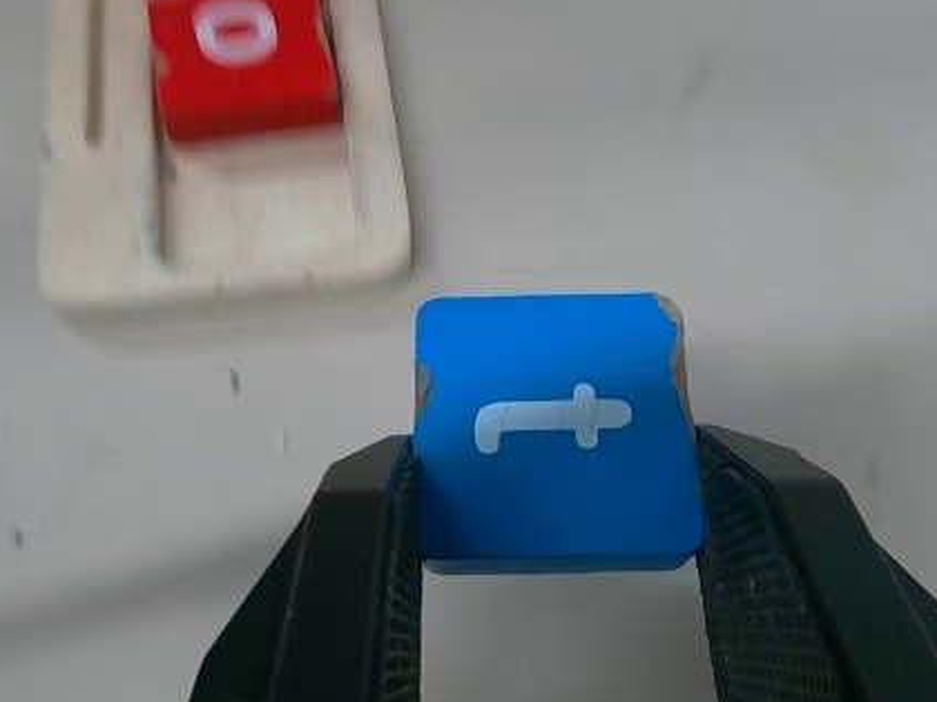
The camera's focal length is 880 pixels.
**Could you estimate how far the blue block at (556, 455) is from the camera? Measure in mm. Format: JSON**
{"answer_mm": 97}

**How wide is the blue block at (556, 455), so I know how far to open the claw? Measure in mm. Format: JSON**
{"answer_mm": 31}

